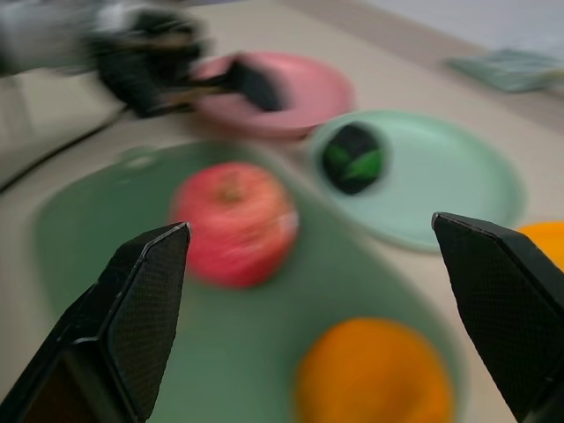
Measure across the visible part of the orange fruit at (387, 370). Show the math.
Physical span ~ 6.9 cm
Edges: (298, 370), (444, 370)
Apparent span = 444 - 298 = 146 px
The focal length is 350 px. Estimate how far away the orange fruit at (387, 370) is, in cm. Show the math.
Distance from the camera = focal length * physical span / apparent span = 350 * 6.9 / 146 = 16.5 cm
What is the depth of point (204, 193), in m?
0.21
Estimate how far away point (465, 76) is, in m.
0.52
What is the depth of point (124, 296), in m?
0.06
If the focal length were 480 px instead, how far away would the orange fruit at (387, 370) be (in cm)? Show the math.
Distance from the camera = focal length * physical span / apparent span = 480 * 6.9 / 146 = 22.7 cm
